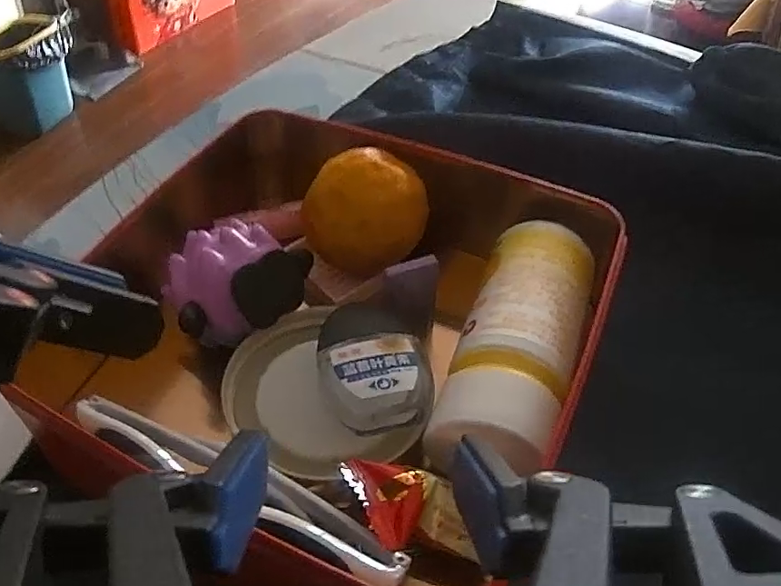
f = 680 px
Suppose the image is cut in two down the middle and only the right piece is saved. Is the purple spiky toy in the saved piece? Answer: no
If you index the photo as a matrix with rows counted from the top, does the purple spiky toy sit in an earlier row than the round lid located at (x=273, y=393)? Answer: yes
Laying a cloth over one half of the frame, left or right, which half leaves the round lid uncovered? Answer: right
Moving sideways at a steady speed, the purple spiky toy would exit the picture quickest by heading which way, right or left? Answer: left
